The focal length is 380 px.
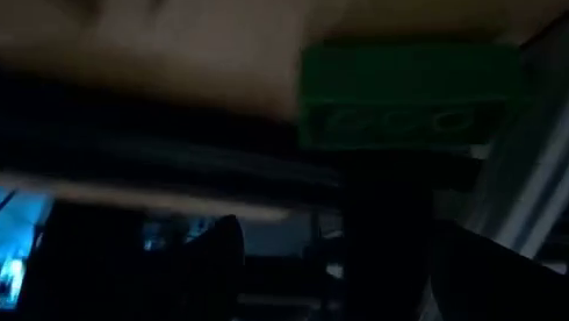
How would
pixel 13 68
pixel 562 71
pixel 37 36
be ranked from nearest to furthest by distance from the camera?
pixel 562 71 → pixel 37 36 → pixel 13 68

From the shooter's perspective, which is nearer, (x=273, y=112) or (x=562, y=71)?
(x=562, y=71)

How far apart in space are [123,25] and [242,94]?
0.051 meters

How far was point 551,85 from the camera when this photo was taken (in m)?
0.103

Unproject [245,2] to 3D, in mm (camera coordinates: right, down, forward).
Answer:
(-11, -45, 110)

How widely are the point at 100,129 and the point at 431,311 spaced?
15.2cm

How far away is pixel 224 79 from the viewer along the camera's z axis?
14.7 centimetres

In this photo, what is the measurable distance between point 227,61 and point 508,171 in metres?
0.101

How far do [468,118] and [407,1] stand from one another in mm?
40

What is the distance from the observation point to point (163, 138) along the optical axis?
16.5 centimetres

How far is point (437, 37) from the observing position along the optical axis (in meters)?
0.116

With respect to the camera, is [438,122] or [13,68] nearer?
[438,122]

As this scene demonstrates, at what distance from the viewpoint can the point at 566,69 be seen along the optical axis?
9.9cm

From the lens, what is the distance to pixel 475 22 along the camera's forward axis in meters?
0.110

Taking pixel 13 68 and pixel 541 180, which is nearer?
pixel 541 180

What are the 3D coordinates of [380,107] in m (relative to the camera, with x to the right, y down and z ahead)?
(0.028, -0.016, 0.111)

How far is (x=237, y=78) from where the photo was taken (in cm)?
14.6

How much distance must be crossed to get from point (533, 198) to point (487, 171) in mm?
17

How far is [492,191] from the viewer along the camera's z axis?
0.118 metres

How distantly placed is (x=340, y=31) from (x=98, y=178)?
140 mm

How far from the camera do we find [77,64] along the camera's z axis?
5.55 inches

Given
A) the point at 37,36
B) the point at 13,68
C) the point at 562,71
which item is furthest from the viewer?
the point at 13,68

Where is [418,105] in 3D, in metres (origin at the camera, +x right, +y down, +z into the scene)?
(0.039, -0.016, 0.109)
